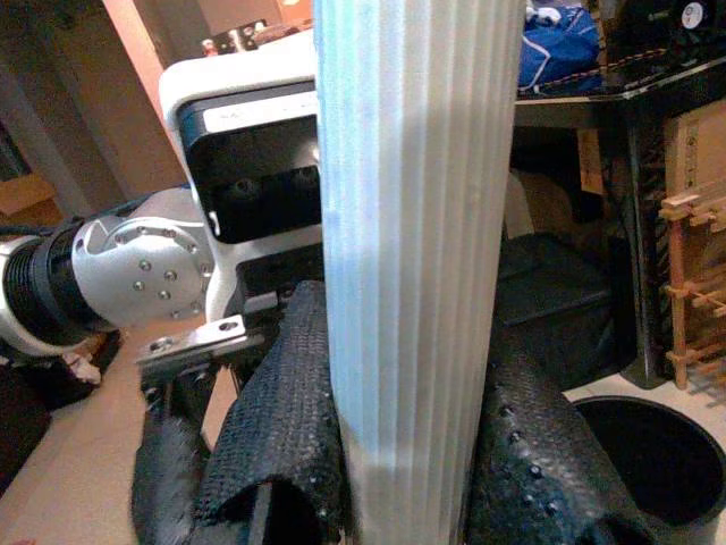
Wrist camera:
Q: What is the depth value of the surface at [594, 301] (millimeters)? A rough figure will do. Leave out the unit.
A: 1012
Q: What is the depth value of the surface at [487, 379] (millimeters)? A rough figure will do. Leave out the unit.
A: 66
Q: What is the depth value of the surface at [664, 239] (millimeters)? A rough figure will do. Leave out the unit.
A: 906
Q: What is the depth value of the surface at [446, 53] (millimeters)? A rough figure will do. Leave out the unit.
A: 60
